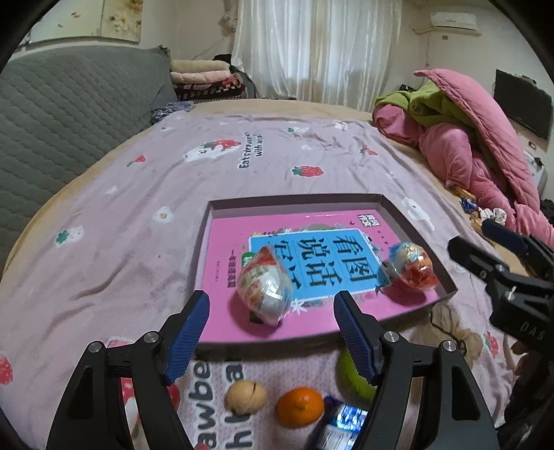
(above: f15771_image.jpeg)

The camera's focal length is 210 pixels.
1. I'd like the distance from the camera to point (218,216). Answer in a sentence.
Along the camera's viewing axis, point (218,216) is 33.2 centimeters out.
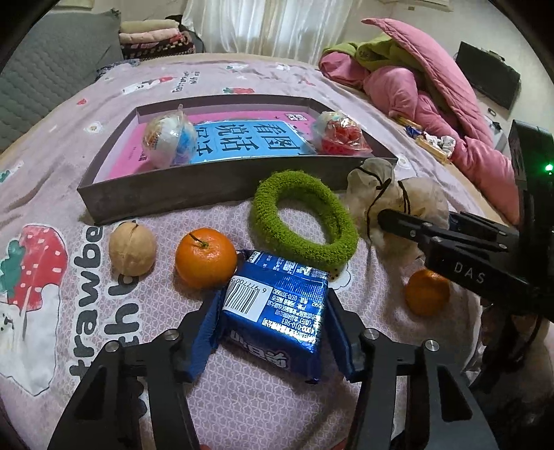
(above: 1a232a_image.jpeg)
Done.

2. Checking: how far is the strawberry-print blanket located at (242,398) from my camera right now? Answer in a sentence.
From the viewpoint of this photo, the strawberry-print blanket located at (242,398) is 8.3 centimeters away.
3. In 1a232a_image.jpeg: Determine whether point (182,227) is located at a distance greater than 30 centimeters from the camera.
Nope
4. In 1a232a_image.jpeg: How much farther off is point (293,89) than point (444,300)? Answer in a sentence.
Point (293,89) is more remote from the camera than point (444,300) by 35.4 centimeters.
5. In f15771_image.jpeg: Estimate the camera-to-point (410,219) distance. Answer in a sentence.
In camera coordinates, point (410,219) has a depth of 34.7 centimeters.
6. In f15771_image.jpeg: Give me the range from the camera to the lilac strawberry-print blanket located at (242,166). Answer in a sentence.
The range from the camera to the lilac strawberry-print blanket located at (242,166) is 46.8 centimeters.
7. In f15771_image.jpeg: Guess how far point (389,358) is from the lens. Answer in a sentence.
Point (389,358) has a depth from the camera of 6.2 centimeters.
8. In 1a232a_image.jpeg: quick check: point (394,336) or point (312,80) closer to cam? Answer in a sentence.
Of point (394,336) and point (312,80), the camera is closer to point (394,336).
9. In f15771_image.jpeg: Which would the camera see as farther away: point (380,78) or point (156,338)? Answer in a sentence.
Of point (380,78) and point (156,338), the one sitting further away is point (380,78).
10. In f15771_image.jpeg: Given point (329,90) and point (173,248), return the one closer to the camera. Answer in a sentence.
Of point (329,90) and point (173,248), nearest the camera position is point (173,248).
